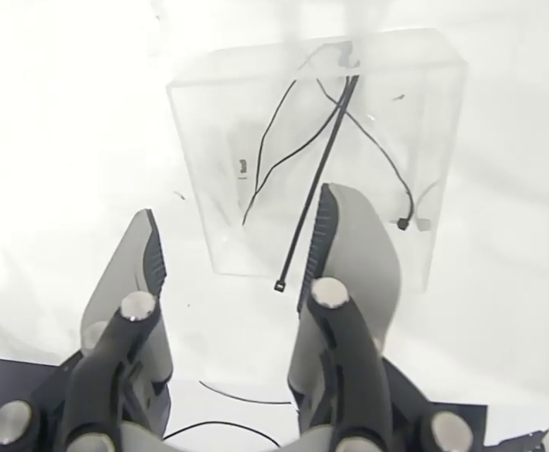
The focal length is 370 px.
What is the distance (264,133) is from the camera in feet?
0.566

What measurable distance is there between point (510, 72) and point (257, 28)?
9.3 cm

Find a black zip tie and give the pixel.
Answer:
(315,184)

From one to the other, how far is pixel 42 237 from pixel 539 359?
12.82 inches

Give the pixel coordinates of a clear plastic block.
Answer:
[216,132]

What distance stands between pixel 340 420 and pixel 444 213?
0.459 feet

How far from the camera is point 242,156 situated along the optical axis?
0.598ft

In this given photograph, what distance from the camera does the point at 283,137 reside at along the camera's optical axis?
17.2cm

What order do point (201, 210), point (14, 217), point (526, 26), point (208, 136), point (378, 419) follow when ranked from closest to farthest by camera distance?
1. point (378, 419)
2. point (526, 26)
3. point (208, 136)
4. point (201, 210)
5. point (14, 217)

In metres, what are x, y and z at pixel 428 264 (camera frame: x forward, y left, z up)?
(0.203, -0.080, -0.019)

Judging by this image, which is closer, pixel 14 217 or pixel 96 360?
pixel 96 360

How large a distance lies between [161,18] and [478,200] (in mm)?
158

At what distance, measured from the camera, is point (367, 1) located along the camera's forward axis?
0.440ft

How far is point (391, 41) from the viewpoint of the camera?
0.141 meters

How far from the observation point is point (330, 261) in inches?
3.88

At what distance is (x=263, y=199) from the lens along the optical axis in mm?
196

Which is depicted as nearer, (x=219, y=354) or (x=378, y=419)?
(x=378, y=419)

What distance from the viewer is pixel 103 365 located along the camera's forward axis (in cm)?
7.0

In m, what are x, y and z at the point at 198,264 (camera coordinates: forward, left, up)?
(0.236, 0.046, -0.024)
